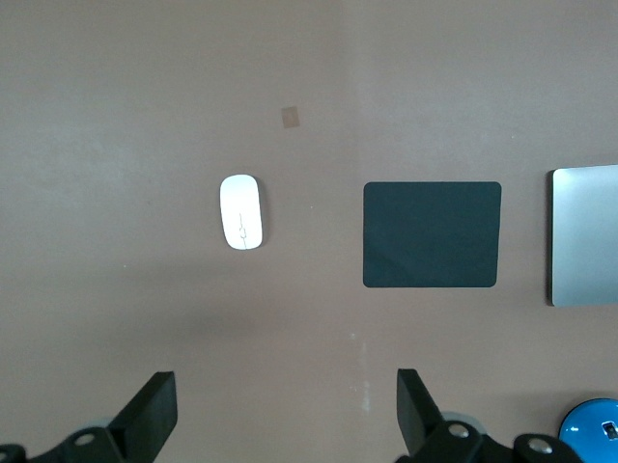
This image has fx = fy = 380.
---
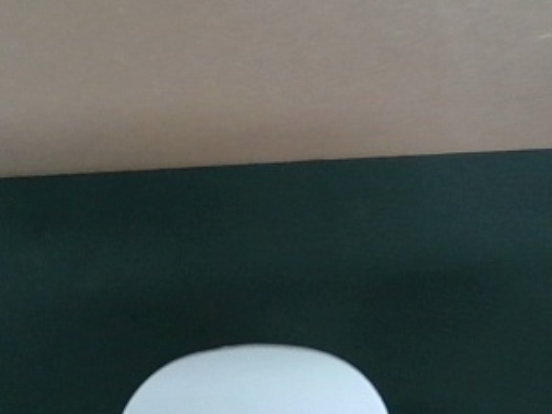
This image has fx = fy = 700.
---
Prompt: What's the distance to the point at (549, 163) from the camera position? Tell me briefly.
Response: Estimated at 7.8 inches.

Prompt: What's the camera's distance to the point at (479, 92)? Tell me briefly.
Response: Depth: 7.7 inches.

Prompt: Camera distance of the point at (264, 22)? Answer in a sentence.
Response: The depth is 7.6 inches.

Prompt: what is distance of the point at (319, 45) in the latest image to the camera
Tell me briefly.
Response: Around 7.7 inches.

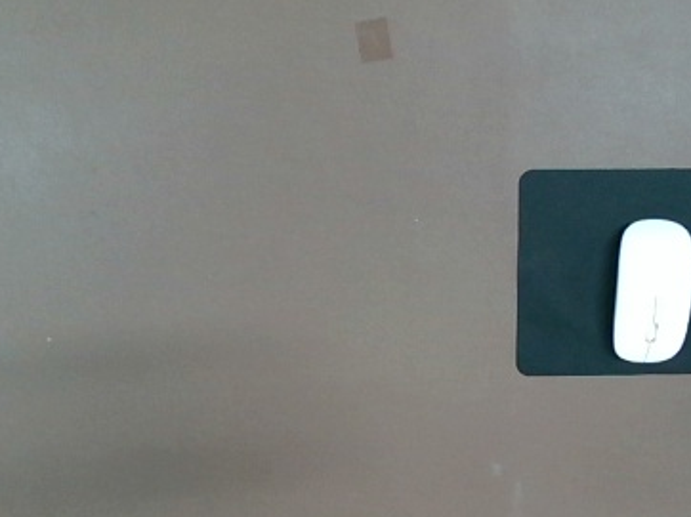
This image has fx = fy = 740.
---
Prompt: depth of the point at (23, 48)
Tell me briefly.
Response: 23.0 inches, roughly.

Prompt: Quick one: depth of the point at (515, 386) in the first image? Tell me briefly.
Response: 23.7 inches.

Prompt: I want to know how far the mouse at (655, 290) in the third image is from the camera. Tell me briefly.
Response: Approximately 22.0 inches.

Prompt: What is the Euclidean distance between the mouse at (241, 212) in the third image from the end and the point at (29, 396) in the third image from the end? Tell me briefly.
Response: 19.0 inches

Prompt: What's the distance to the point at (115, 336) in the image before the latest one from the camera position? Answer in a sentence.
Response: The camera is 8.5 inches from the point at (115, 336) in the image before the latest one.

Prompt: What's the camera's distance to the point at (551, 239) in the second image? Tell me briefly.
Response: Close to 8.0 inches.

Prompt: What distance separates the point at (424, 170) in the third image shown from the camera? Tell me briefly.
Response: Estimated at 22.4 inches.

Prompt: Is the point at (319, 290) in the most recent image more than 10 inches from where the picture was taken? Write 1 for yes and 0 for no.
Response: 1

